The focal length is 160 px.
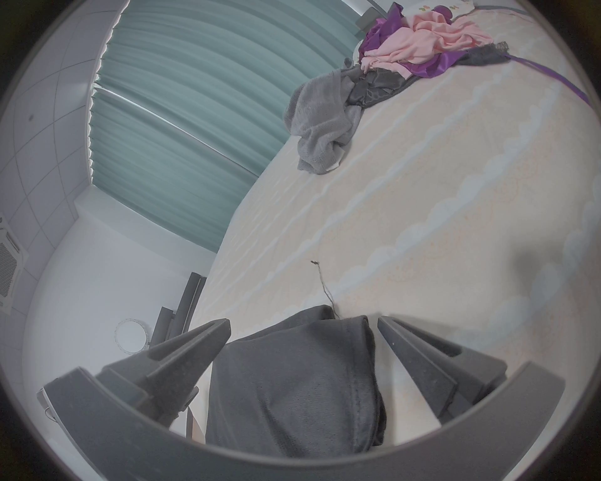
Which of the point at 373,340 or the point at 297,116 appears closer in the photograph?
the point at 373,340

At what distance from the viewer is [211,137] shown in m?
1.231

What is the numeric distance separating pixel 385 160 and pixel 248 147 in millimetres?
1519

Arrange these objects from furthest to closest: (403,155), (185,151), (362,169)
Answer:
(185,151)
(362,169)
(403,155)

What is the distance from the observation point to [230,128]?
1193 mm

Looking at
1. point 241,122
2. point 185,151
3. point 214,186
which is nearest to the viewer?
point 241,122

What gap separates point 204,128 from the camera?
1165 millimetres

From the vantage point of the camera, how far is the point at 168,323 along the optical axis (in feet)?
5.286

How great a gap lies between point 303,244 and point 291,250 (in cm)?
2.7

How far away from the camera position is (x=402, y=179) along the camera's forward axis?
0.129m

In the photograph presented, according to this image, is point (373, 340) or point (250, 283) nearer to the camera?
point (373, 340)

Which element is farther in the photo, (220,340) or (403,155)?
(403,155)

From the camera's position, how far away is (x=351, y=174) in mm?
198

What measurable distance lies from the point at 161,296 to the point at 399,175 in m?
2.891

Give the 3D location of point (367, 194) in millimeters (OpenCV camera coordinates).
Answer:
(70, -48, 159)

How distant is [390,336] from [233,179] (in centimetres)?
182.5

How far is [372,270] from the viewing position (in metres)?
0.118

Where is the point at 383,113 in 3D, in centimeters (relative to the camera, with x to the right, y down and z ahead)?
(13.4, -20.6, 20.3)

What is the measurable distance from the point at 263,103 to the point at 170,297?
270.0 cm

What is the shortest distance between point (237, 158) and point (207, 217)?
95.5 centimetres

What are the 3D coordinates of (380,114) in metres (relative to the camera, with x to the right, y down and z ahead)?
(0.131, -0.205, 0.207)

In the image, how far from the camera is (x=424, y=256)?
3.53 inches

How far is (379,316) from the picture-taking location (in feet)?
0.317
